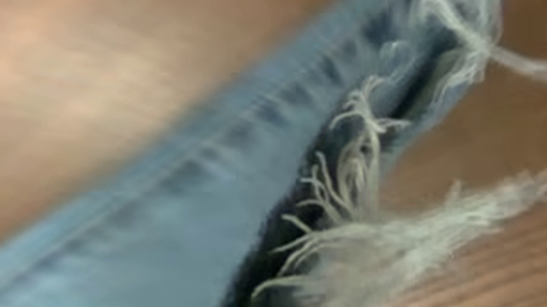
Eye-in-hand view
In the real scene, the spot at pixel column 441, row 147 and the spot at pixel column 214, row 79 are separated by 71 mm, point to point.
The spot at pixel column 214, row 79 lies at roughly 190 mm from the camera.
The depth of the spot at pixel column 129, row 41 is 194 mm.
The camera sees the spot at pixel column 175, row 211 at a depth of 215 mm.
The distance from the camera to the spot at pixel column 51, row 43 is 203 mm.
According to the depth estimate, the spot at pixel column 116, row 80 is 201 mm from the camera.
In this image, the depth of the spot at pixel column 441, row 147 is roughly 177 mm.
